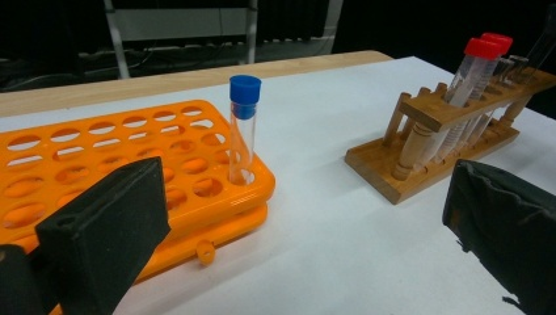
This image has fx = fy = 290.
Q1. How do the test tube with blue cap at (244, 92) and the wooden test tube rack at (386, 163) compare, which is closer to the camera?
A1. the test tube with blue cap

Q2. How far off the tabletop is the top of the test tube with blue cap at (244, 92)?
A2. 11.3 centimeters

